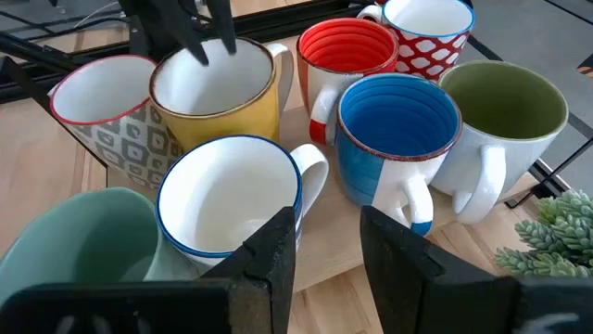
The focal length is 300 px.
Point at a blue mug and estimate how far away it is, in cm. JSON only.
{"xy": [398, 139], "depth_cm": 26.3}
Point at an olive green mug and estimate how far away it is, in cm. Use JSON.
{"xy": [505, 115], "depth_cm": 26.9}
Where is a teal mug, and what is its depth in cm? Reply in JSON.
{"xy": [65, 245], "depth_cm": 19.4}
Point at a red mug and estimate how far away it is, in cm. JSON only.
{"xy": [347, 56], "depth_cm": 30.2}
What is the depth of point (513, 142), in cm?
21.0
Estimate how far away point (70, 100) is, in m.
0.244
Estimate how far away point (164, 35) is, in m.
0.461
